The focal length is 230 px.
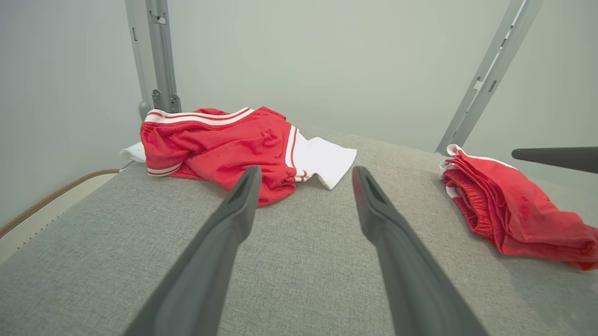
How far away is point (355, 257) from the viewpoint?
0.739 feet

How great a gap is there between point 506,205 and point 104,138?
859 mm

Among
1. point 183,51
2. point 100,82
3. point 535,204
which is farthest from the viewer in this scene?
point 183,51

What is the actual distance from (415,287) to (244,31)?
80.2cm

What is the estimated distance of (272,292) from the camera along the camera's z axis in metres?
0.192

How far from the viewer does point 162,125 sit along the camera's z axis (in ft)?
0.924

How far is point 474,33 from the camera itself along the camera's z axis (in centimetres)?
59.7

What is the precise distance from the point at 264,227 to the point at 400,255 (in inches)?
7.57

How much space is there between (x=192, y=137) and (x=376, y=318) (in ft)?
0.897

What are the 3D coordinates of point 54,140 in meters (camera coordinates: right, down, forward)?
(-0.540, -0.046, 0.477)

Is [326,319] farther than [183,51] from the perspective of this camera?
No

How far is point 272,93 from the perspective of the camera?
785mm

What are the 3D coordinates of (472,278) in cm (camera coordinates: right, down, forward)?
(17.4, 11.8, 22.1)

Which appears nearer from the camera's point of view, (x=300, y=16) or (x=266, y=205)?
(x=266, y=205)

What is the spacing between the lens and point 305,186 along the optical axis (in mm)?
301

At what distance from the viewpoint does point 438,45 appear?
24.69 inches

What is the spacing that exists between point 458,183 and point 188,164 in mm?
363

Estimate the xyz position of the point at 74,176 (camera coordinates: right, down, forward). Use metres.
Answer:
(-0.555, 0.039, 0.540)

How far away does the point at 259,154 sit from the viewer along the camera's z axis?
0.307 m

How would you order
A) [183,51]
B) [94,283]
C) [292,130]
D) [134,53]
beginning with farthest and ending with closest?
[183,51], [134,53], [292,130], [94,283]

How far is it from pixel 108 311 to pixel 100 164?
2.012ft

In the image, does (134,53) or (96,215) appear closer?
(96,215)

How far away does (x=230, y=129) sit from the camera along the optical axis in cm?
33.5
